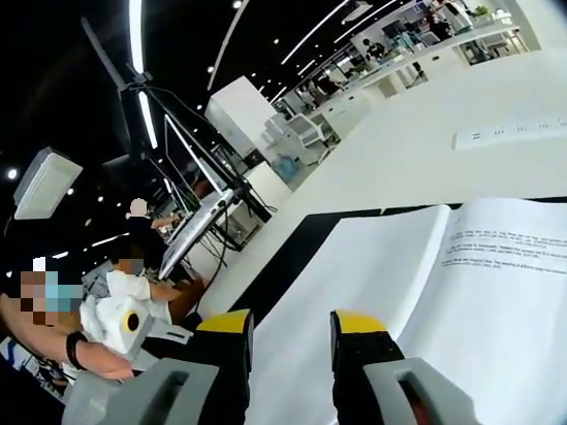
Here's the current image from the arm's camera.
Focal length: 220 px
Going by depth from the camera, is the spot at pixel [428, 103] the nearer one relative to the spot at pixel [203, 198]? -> Yep
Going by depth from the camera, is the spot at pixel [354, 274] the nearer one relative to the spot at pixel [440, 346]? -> Nope
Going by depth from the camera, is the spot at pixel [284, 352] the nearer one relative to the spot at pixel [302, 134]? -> Yep
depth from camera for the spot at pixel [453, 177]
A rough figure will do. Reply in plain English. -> Roughly 8 in from the viewpoint.
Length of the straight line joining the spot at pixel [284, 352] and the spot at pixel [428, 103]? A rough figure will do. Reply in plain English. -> Best guess: 25 in.
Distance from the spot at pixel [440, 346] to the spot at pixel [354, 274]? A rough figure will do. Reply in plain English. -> About 5 in, straight-line.
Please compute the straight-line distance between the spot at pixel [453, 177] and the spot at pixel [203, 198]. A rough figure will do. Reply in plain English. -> My estimate is 26 in.
